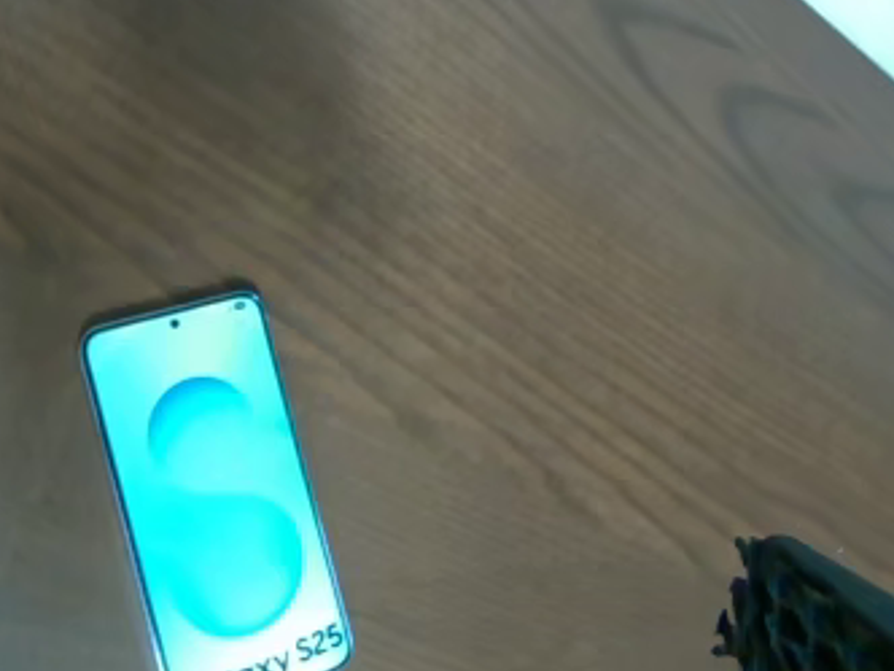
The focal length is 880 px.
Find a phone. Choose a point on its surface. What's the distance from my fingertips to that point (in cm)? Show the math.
Where the fingertips would meet: pixel (338, 586), depth ≈ 9.5 cm
Phone: pixel (192, 413), depth ≈ 31.5 cm
Ahead = object depth − fingertip depth = 31.5 − 9.5 = 22.0 cm
Right of the fingertips ≈ -5.5 cm
Down from the fingertips ≈ 1.5 cm
Total distance = √(ahead² + right² + down²) = √(22.0² + (-5.5)² + 1.5²) = 22.7 cm
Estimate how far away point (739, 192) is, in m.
0.482
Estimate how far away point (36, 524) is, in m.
0.294
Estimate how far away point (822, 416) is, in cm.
48.6
